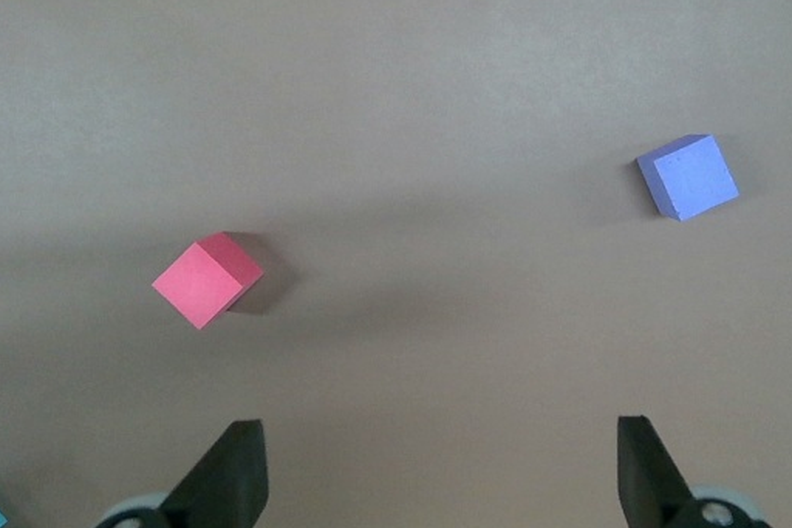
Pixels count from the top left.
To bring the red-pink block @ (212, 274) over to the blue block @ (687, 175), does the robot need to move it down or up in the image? up
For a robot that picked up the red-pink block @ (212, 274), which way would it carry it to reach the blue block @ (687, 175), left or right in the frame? right
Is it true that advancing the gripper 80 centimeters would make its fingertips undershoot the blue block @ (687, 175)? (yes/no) no
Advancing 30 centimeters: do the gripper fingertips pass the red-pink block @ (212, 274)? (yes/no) no
